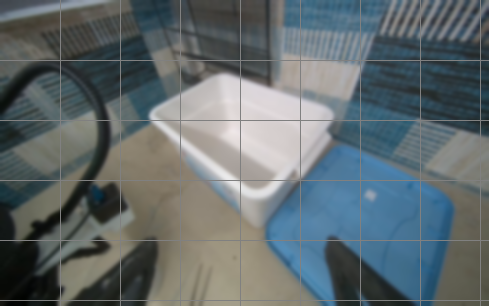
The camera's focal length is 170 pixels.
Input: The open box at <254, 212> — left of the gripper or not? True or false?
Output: False.
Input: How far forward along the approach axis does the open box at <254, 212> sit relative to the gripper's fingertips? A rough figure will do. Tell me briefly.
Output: Roughly 0.15 m ahead of the tips.
